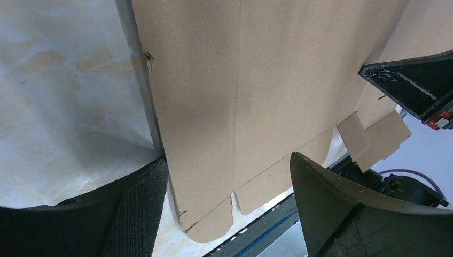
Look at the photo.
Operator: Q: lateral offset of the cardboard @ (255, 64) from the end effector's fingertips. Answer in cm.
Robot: 1.7cm to the right
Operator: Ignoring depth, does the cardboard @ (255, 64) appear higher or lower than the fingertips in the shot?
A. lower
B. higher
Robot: B
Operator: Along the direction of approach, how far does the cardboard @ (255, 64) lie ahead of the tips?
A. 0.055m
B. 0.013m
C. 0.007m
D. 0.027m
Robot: A
